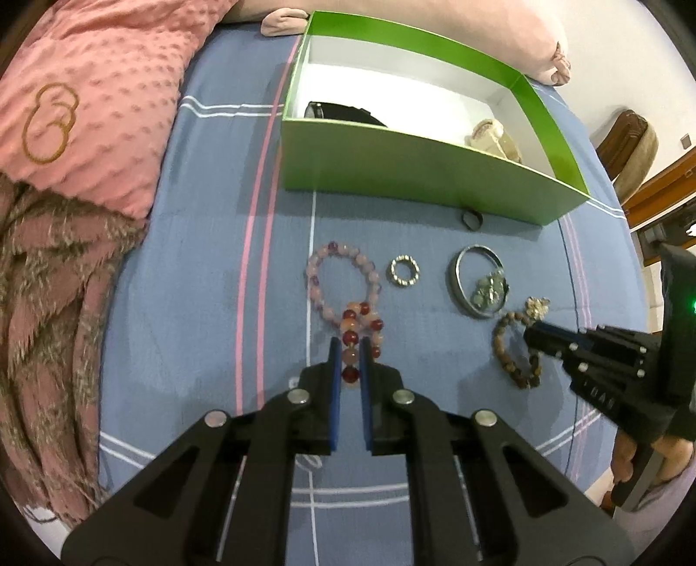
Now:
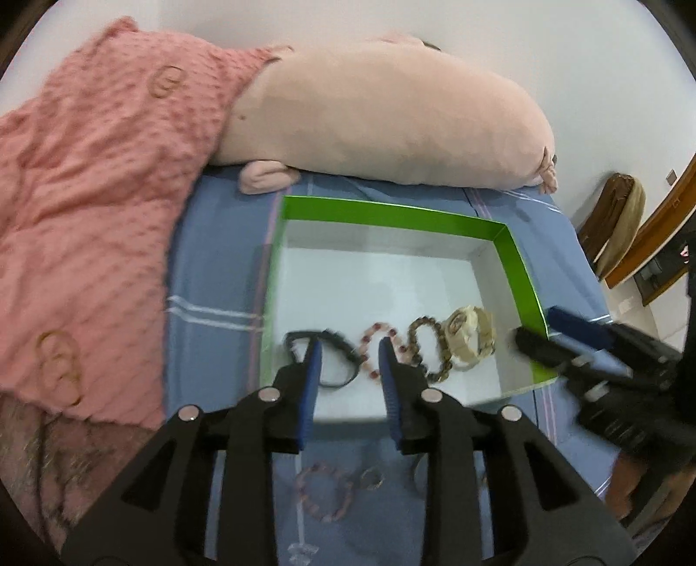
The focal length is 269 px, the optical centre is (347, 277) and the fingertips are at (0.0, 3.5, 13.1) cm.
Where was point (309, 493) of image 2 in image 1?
[324, 283]
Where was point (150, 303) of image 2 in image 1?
[164, 89]
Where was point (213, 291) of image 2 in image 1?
[230, 91]
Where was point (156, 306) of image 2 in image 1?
[170, 94]
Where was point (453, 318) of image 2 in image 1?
[478, 126]
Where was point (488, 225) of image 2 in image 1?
[506, 69]
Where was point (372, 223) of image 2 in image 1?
[396, 46]
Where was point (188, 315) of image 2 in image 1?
[200, 112]
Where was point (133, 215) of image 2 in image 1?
[157, 36]
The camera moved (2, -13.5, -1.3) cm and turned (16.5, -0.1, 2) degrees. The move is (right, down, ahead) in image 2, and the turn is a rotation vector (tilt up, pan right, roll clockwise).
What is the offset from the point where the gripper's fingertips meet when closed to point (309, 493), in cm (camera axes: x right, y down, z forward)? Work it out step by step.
In image 1: (324, 283)
Lens distortion: too large to triangulate
Depth: about 18.1 cm
Right of the camera: about -3.4 cm
Down from the camera: about 19.4 cm
Offset = (right, down, depth) - fingertips = (-3.4, 19.4, 18.1) - (0.0, 3.5, 13.1) = (-3.4, 15.9, 5.0) cm
Would the fingertips close on that exact spot? no
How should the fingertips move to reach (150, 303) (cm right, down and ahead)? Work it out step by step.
In image 1: (164, 89)
Lens distortion: too large to triangulate
Depth: about 20.2 cm
Right of the camera: about -18.6 cm
Down from the camera: about 2.4 cm
Offset = (right, down, depth) - fingertips = (-18.6, 2.4, 20.2) - (0.0, 3.5, 13.1) = (-18.6, -1.1, 7.1) cm
Would the fingertips close on that exact spot? no
